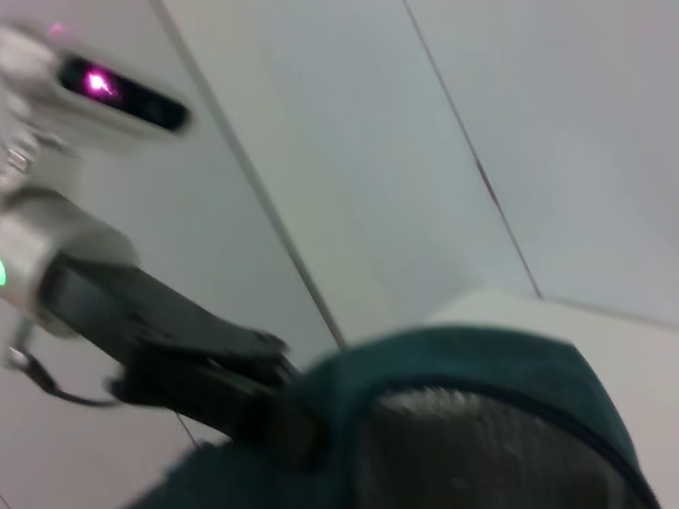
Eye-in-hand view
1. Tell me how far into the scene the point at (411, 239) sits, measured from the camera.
about 0.83m
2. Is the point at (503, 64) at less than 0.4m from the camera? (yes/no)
no
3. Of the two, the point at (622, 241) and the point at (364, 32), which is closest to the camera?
the point at (622, 241)
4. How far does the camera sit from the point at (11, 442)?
about 1.40m
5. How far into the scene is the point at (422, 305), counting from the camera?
about 0.92m
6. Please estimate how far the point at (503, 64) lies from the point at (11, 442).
about 1.27m
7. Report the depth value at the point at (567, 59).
about 0.47m
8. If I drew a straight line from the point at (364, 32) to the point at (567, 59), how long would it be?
about 0.24m
